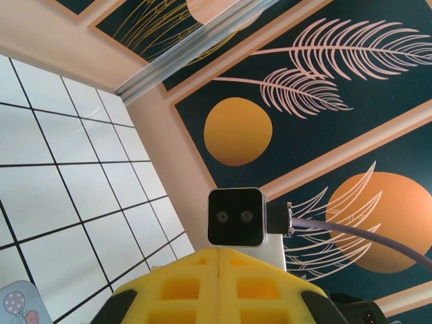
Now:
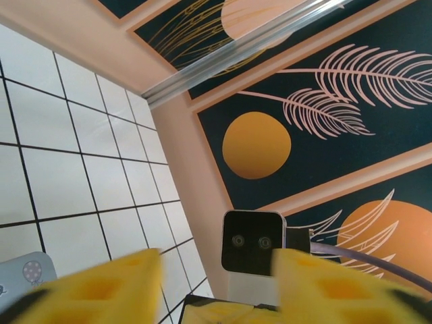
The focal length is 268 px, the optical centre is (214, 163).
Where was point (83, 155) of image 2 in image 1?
[58, 166]
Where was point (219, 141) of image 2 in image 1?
[199, 131]
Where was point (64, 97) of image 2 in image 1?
[29, 106]
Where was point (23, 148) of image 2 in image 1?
out of view
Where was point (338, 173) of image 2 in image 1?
[321, 150]
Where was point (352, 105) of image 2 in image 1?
[328, 81]
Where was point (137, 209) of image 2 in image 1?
[123, 212]
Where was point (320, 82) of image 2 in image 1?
[295, 61]
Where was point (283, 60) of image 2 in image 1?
[256, 41]
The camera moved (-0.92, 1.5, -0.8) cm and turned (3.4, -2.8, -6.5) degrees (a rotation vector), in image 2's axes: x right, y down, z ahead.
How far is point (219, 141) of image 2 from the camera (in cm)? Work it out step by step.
In image 1: (199, 131)
Lens distortion: small
Without the rotation = (199, 131) rotated by (-3.4, 2.8, 6.5) degrees = (215, 146)
Shift in y = 146 − 141 = 5 px, too small to triangulate
Depth ≈ 73.3 cm
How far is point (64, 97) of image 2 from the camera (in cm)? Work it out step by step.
In image 1: (29, 106)
Lens distortion: small
Without the rotation = (29, 106) rotated by (-3.4, 2.8, 6.5) degrees = (56, 105)
Shift in x = 56 − 64 = -8 px, too small to triangulate
Depth ≈ 44.6 cm
